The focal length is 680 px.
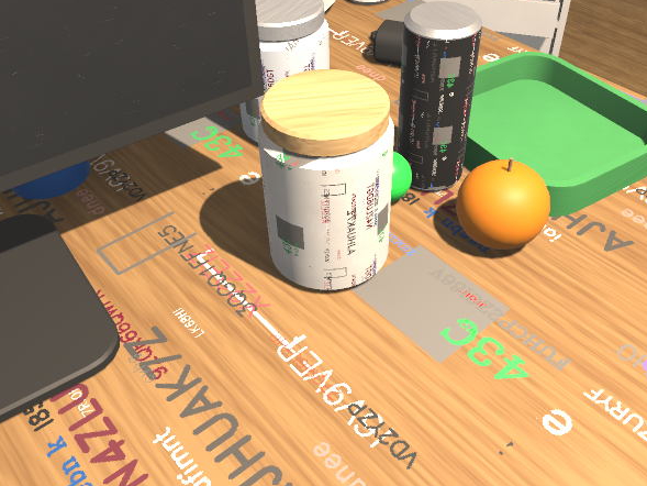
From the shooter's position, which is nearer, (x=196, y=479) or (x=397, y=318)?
(x=196, y=479)

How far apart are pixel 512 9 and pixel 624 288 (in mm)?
1195

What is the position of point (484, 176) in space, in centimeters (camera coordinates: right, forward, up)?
(10.8, 45.6, 4.5)

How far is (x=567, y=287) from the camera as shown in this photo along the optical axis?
455 mm

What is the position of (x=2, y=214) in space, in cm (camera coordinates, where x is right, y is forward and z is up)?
(-24.6, 52.7, 2.2)

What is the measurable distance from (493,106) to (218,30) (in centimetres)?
29.3

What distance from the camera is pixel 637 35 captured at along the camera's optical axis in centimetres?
236.4

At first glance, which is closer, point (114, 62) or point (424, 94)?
point (114, 62)

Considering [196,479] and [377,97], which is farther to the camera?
[377,97]

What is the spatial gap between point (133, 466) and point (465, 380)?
194 millimetres

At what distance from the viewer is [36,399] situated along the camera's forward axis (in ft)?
1.30

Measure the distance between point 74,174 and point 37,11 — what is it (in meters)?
0.20

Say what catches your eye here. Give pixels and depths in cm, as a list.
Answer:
- tray [564, 129]: 58.6 cm
- jar [326, 176]: 38.7 cm
- can [437, 90]: 46.8 cm

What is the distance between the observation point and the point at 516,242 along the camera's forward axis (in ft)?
1.50

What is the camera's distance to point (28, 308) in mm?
443

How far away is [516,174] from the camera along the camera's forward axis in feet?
1.48

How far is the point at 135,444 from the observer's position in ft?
1.25

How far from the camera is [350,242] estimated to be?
426 mm
